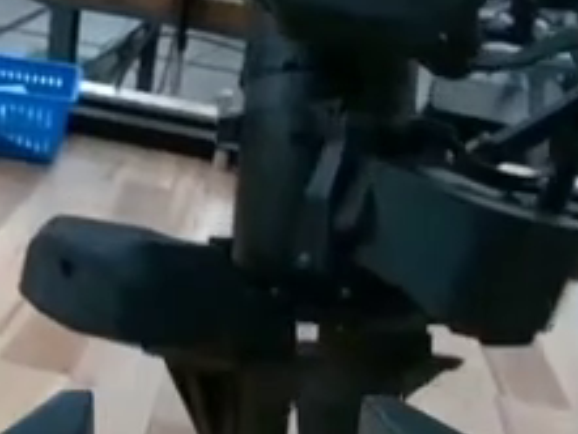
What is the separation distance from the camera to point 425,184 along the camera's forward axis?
24.4 cm

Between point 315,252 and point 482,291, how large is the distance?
0.173 feet

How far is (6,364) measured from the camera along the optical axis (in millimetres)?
407

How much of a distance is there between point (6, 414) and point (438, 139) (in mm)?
226

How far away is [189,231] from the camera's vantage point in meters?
0.610

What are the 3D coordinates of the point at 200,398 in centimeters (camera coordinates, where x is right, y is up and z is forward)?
(-2.9, -5.9, 27.2)

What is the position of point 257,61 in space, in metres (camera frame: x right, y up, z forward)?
(-0.011, 0.049, 0.280)

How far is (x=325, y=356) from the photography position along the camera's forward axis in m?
0.293

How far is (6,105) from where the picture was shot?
2.133 ft

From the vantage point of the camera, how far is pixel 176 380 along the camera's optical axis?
27.9 cm

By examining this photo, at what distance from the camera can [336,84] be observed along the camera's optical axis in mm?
265

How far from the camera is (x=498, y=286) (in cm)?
23.4

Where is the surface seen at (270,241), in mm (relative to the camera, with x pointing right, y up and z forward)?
(-7, -8, 267)

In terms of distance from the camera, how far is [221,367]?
0.839 ft

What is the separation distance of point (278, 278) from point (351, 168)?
4.0cm

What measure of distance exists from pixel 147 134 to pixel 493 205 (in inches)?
22.64
